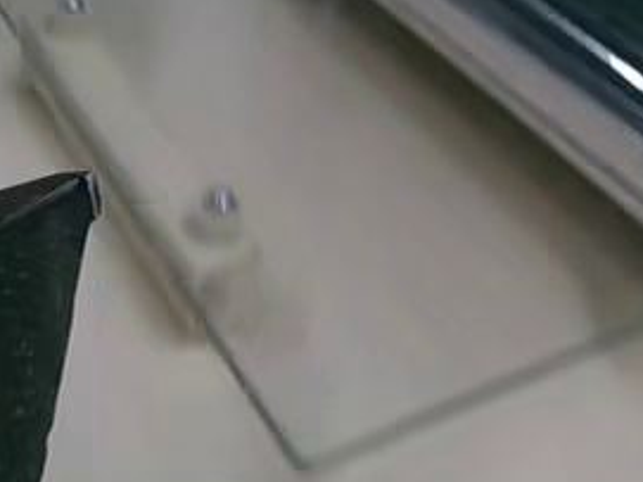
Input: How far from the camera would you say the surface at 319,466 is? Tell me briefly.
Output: The camera sees the surface at 319,466 at a depth of 21.6 centimetres.
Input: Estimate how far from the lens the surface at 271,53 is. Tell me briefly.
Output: From where the picture was taken, the surface at 271,53 is about 36.0 centimetres away.
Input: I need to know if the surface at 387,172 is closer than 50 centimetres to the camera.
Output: Yes.
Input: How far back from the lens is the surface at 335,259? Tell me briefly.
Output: The surface at 335,259 has a depth from the camera of 27.0 centimetres.
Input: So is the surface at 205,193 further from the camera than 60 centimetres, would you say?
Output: No.
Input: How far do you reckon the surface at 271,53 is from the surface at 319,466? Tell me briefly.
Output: The surface at 271,53 and the surface at 319,466 sit about 19.0 centimetres from each other.
